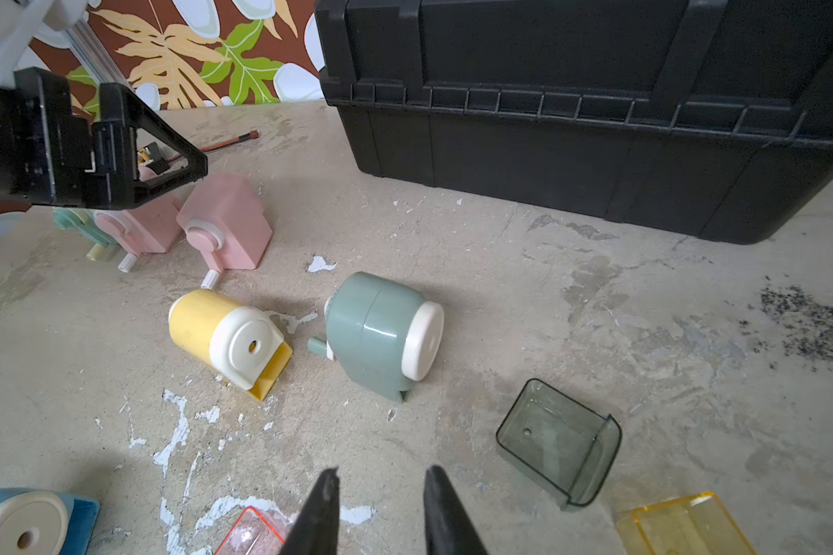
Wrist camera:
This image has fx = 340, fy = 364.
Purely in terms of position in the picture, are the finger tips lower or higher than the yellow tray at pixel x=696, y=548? The finger tips are higher in the picture.
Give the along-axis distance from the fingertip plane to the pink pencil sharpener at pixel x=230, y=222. Roughly 26.2 cm.
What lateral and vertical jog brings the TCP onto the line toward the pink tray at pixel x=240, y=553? You'd go 9.4 cm to the left and 16.3 cm down.
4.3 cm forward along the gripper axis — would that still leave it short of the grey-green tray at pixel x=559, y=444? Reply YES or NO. YES
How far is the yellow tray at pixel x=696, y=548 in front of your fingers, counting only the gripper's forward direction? 4.9 cm along the approach axis.
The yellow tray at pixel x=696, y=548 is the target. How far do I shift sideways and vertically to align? It needs 17.4 cm to the right and 11.5 cm down.
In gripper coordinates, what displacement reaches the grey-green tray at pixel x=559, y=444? Using the gripper's own axes, the move from the fingertips to the grey-green tray at pixel x=559, y=444 is 11.9 cm to the right, 10.0 cm down and 10.0 cm forward.
